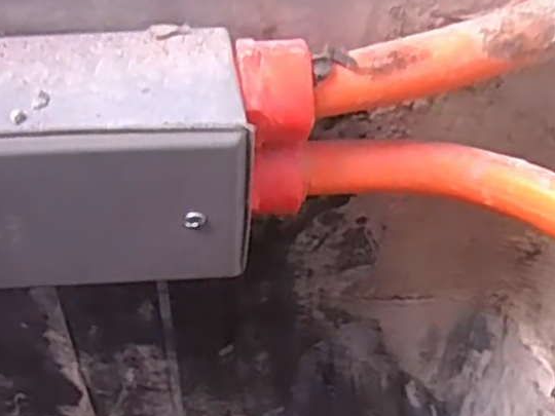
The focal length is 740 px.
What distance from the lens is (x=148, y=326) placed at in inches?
14.73

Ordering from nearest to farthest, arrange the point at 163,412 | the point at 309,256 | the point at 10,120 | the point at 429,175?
the point at 10,120 → the point at 429,175 → the point at 309,256 → the point at 163,412

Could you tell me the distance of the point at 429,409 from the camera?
0.462 m

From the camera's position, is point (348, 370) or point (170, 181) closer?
point (170, 181)

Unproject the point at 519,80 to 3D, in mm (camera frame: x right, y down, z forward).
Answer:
(88, -46, 282)

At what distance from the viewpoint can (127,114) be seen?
0.695 feet

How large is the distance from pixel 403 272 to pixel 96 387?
18.5 cm

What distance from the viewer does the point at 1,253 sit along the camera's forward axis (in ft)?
0.770

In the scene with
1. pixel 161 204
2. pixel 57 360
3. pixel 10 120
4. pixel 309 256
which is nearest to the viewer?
pixel 10 120

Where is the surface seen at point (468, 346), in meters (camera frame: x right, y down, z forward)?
(0.104, 0.076, 0.416)

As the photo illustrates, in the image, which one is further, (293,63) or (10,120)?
(293,63)

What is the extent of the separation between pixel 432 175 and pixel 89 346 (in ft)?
0.680

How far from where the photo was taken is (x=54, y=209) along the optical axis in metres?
0.225

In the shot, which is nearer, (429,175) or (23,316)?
(429,175)

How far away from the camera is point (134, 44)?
0.771 ft

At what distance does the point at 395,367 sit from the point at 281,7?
258 mm

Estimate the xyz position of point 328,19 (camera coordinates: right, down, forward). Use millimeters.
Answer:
(17, -63, 253)

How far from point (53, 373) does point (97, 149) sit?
23.4cm

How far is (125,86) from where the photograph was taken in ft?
0.723

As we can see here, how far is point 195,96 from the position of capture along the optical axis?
218 millimetres

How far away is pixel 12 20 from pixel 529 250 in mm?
247

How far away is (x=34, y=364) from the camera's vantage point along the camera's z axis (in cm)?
39.3

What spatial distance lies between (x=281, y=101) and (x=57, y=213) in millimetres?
78
